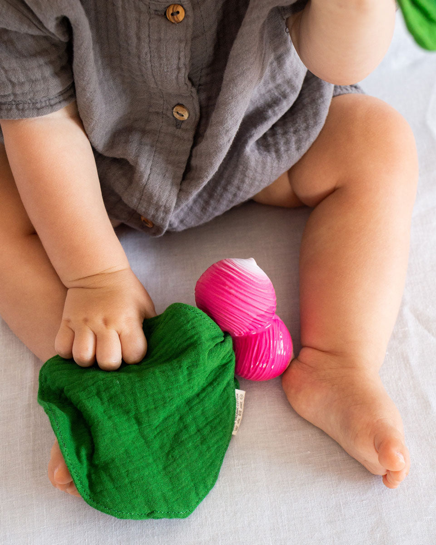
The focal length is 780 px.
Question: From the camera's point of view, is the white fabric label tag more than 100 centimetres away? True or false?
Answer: false

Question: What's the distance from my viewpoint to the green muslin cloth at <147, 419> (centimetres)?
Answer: The green muslin cloth at <147, 419> sits about 49.3 centimetres away.

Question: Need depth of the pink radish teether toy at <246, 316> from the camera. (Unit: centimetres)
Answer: 52.7 centimetres from the camera.

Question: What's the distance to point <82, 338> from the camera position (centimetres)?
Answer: Looks like 52.1 centimetres.

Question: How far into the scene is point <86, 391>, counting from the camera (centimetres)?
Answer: 49.7 centimetres, roughly.

